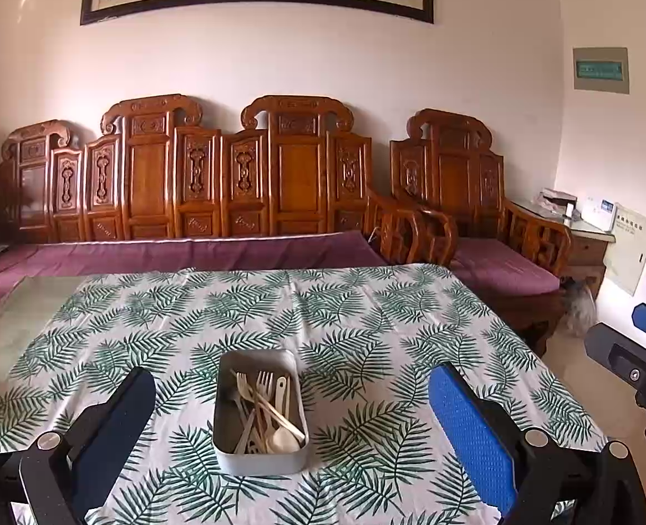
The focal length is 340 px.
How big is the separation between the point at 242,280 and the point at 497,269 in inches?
39.54

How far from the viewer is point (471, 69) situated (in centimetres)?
154.0

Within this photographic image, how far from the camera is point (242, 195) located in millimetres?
1505

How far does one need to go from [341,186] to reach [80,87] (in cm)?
143.9

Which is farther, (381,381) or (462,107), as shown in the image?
(462,107)

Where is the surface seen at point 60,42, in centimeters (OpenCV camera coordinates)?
(-132.6, -117.6, 109.3)

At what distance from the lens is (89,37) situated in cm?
113.5

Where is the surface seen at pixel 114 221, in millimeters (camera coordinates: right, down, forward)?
(-990, -205, 1406)

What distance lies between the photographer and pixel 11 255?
1.160 meters

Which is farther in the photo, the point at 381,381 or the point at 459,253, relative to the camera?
the point at 459,253

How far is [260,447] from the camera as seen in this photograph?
0.413m

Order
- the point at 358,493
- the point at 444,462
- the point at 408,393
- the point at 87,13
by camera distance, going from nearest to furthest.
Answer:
the point at 358,493, the point at 444,462, the point at 408,393, the point at 87,13

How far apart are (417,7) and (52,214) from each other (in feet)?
7.088

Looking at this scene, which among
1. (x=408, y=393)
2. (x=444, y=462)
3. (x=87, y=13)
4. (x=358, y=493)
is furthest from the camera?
(x=87, y=13)

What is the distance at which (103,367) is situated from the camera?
0.517 metres

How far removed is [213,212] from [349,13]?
3.933ft

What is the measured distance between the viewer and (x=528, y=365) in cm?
60.7

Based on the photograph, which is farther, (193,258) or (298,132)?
(298,132)

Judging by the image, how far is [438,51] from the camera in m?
1.484

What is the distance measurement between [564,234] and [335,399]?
4.419ft

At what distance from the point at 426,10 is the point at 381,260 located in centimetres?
134.9

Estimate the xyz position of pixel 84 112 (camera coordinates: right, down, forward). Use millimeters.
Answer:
(-1179, -776, 1283)

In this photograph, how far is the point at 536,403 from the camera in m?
0.504
